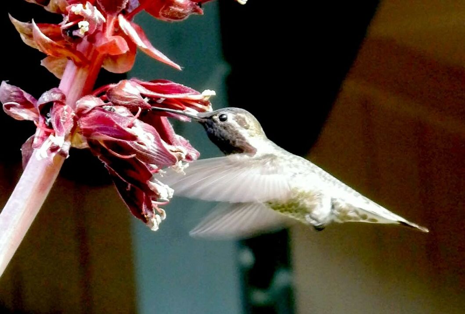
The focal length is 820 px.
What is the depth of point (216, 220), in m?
0.308
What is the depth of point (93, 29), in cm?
20.9
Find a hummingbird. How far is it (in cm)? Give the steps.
Location: (264, 183)
Opposite edges: (152, 107), (426, 232)
Size in the image = sqrt((426 - 152)^2 + (232 - 107)^2) = 301 px
Real size ≈ 11.3 cm
Distance from the camera = focal length * real size / size in the image = 820 * 11.3 / 301 = 30.8 cm
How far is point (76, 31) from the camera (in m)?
0.211
